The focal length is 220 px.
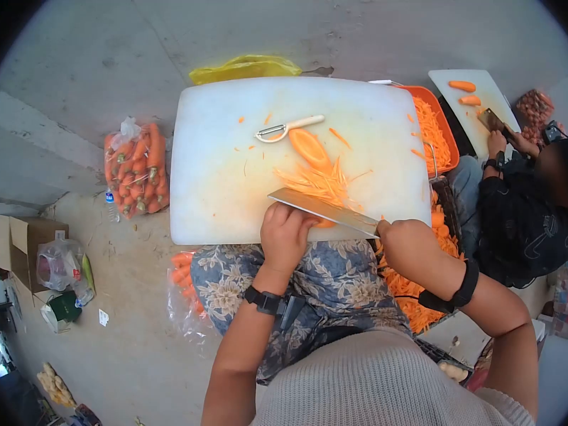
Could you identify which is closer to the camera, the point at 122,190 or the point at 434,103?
the point at 434,103

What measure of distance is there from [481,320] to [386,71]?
2.903ft

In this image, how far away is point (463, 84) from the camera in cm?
49.3

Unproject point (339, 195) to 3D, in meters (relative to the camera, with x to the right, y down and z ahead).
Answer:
(0.105, -0.033, 0.404)

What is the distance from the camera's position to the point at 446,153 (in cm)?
55.6

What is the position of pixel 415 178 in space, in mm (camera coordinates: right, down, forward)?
(283, -79, 408)

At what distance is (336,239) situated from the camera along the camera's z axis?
0.436 m

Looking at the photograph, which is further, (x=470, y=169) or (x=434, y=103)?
(x=434, y=103)

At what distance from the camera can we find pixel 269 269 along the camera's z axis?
0.360m

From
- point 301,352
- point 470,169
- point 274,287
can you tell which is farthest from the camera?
point 470,169

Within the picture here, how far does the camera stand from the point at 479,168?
18.99 inches

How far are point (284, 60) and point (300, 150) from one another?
39.7 cm

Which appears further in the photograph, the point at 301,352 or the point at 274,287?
the point at 301,352

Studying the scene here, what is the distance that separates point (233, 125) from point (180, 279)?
0.464m

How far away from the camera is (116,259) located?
0.803 m

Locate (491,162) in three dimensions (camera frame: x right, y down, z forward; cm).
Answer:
(65.3, -17.4, 43.8)

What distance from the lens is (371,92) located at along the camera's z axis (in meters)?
0.420

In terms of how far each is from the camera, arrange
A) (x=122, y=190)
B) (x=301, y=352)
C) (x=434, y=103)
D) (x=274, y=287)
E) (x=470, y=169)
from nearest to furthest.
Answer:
1. (x=274, y=287)
2. (x=301, y=352)
3. (x=470, y=169)
4. (x=434, y=103)
5. (x=122, y=190)

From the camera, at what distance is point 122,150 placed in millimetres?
548

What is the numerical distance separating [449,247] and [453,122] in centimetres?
45.6

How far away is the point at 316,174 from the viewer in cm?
40.1

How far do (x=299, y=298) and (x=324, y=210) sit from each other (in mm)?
160

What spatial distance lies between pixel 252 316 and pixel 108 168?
68.5 cm
